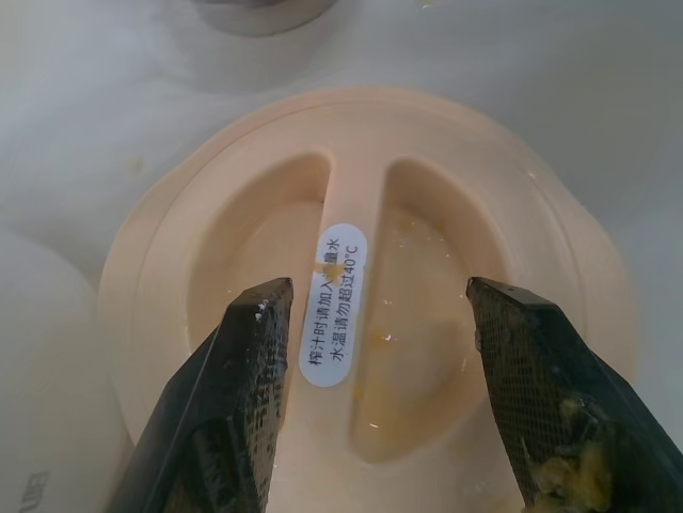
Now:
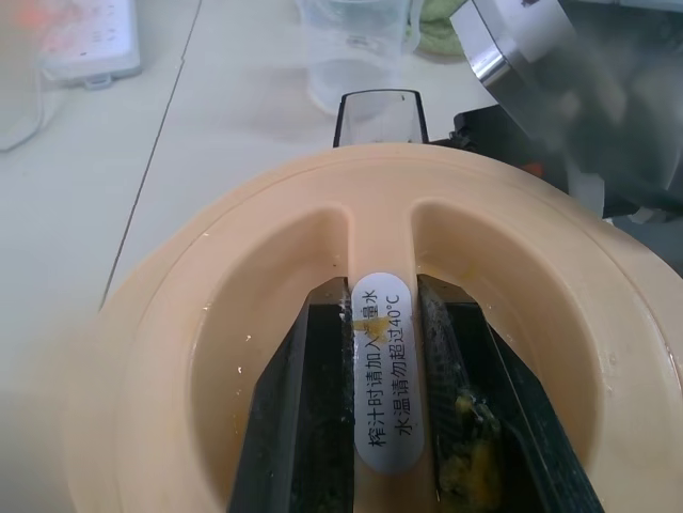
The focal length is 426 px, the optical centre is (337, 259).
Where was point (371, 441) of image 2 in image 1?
moved
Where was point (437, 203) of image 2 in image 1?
moved
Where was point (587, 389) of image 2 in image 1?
moved
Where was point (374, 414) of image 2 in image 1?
moved
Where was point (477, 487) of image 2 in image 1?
on the gripper
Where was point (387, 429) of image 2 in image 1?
moved
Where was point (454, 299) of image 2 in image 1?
on the gripper
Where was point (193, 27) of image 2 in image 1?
out of view
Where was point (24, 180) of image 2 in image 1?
out of view
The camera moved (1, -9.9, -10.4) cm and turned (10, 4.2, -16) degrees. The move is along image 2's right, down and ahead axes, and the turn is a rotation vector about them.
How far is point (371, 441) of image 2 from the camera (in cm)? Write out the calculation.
Same point in image 1: it moved, so can't triangulate
Estimated depth ≈ 7.3 cm
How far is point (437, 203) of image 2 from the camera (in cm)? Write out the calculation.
Same point in image 1: it moved, so can't triangulate
Estimated depth ≈ 11.0 cm
